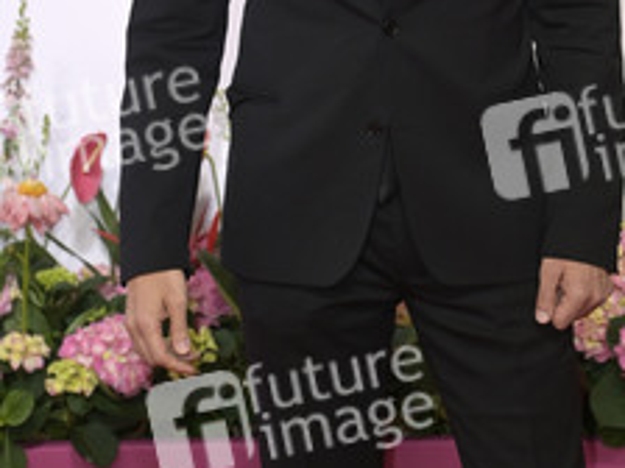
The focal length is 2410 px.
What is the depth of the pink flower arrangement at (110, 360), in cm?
320.0
